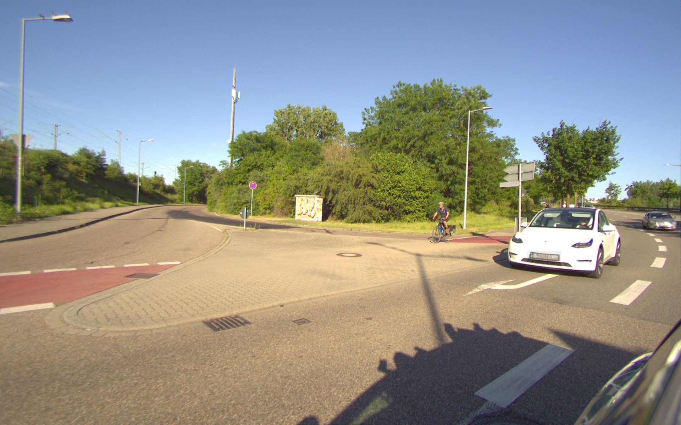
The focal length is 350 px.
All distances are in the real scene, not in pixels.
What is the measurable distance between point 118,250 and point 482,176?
3137cm

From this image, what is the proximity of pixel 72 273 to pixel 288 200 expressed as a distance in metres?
25.7

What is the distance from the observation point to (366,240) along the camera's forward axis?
49.1 ft

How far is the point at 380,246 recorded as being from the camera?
12.8 m

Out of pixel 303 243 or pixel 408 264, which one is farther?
pixel 303 243

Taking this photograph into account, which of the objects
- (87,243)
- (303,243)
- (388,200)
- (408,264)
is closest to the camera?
(408,264)

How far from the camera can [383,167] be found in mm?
27872

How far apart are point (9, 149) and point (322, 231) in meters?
33.3

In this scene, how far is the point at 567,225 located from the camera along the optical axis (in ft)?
31.0

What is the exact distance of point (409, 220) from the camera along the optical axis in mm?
27637

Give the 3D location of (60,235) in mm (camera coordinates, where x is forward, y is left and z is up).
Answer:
(12166, 9509, -895)

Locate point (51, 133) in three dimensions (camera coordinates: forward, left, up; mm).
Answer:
(68603, 55384, 14117)

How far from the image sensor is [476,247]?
13.6 meters

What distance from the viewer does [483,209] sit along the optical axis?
146ft

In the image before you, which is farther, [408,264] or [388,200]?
[388,200]

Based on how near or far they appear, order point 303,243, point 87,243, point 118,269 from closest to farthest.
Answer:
point 118,269 < point 87,243 < point 303,243

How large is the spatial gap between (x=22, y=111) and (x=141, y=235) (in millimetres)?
7820

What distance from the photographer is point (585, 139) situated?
2566cm

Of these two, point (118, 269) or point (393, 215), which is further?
point (393, 215)

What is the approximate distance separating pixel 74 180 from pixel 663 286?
48349 mm

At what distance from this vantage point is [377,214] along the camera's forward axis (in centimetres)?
2713

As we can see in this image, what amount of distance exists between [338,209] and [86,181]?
3425 cm

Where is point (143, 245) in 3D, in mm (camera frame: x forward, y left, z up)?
(11057, 6053, -1108)
